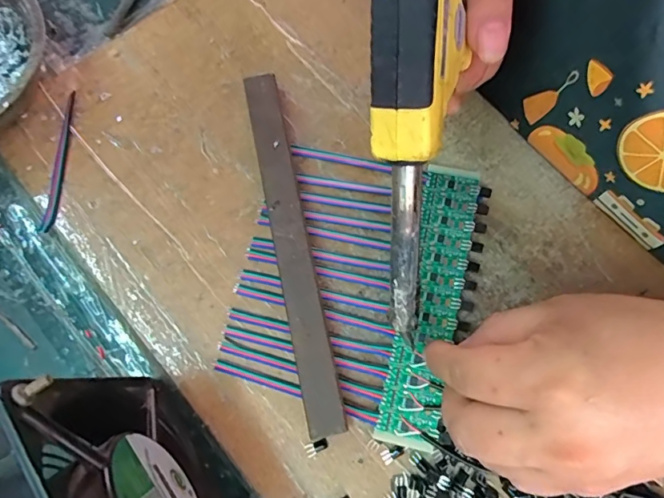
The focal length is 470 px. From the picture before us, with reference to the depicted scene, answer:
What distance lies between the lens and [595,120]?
0.240 m

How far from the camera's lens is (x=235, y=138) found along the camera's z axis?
12.13 inches

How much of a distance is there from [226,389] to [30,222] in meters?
0.161

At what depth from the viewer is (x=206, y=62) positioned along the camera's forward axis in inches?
12.77

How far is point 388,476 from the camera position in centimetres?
25.0

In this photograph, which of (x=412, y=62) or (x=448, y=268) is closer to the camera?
(x=412, y=62)

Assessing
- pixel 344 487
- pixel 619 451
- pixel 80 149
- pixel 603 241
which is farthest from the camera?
pixel 80 149

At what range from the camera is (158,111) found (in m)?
0.317

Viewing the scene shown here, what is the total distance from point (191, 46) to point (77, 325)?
19.5cm

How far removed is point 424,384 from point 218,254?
14.2 centimetres

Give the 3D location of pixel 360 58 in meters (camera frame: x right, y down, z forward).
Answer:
(0.020, -0.130, 0.317)

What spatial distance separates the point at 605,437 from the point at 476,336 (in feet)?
0.239

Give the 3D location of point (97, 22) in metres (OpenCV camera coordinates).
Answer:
(-0.162, -0.158, 0.340)

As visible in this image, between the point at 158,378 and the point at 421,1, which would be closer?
the point at 421,1

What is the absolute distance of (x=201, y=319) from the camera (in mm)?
277

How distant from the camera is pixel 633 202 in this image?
248mm

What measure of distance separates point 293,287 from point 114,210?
125mm

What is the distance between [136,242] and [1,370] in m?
0.099

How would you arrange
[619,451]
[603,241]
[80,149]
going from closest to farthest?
[619,451]
[603,241]
[80,149]

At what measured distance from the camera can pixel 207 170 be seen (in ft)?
0.993

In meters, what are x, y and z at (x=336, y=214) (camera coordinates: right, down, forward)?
(0.003, -0.022, 0.290)

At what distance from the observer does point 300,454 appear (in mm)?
255

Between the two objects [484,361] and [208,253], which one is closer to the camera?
[484,361]
